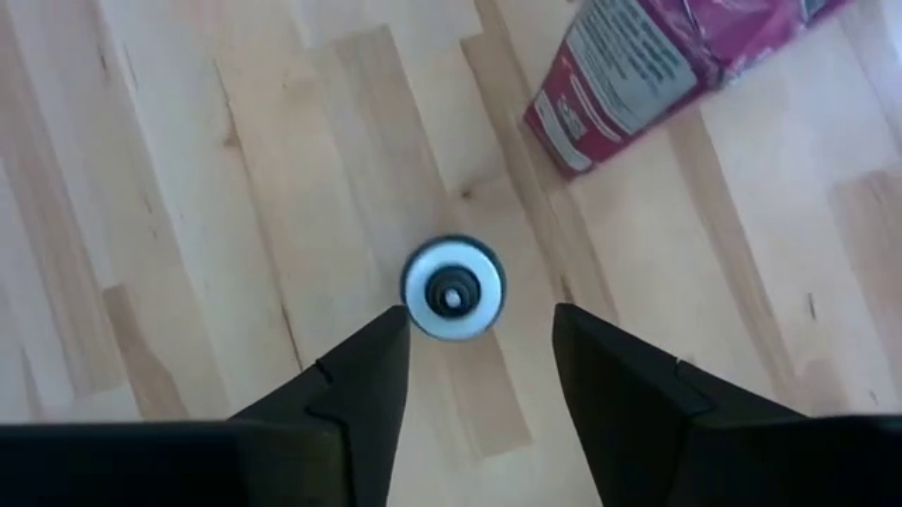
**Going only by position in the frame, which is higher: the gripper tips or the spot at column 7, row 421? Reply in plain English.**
The gripper tips are higher in the frame.

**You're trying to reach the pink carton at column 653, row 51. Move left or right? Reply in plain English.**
Relative to the gripper, the pink carton is on the right.

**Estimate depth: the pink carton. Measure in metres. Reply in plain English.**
As far as I can tell, the pink carton is 0.111 m from the camera.

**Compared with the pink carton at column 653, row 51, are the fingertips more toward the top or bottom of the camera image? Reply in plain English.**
The fingertips are closer to the bottom edge than the pink carton at column 653, row 51.

